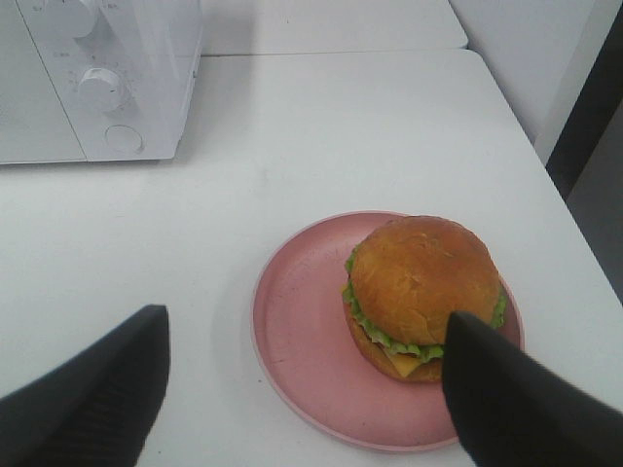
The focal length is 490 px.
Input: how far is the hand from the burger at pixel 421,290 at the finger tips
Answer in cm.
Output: 20.5 centimeters.
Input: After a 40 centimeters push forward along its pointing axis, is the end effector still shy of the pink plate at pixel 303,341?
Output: No.
